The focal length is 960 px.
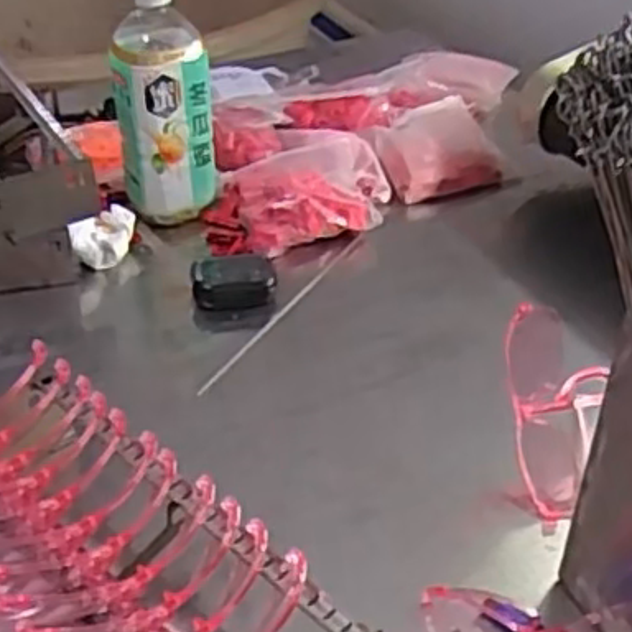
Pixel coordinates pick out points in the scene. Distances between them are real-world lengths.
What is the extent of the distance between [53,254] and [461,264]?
1.256 feet

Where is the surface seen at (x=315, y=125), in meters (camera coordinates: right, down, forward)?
(-0.003, -0.206, 1.063)

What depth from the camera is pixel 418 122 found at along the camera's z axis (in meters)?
1.13

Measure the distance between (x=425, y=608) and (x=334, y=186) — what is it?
0.50m

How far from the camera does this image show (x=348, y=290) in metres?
0.91

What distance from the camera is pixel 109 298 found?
90.9 cm

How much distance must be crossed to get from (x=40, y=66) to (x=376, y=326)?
733 millimetres

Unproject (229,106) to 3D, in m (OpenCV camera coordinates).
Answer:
(-0.097, -0.230, 1.071)

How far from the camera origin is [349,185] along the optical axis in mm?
991

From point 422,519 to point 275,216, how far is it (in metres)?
0.38

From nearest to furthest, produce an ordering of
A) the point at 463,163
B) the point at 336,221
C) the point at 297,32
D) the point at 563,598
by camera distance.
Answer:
the point at 563,598 → the point at 336,221 → the point at 463,163 → the point at 297,32

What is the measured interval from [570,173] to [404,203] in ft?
0.60

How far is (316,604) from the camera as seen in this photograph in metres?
0.51

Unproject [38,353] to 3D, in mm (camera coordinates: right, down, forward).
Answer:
(-186, 25, 630)

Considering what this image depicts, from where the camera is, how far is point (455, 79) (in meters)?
1.19

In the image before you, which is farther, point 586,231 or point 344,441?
point 586,231

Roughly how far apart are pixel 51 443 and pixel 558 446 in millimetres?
342

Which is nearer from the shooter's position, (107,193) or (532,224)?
(107,193)

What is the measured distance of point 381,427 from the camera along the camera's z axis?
0.71 metres

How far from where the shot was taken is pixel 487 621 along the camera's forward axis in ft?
1.89

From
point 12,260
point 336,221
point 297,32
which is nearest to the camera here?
point 12,260

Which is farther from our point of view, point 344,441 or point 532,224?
point 532,224

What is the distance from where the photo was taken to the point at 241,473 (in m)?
0.70
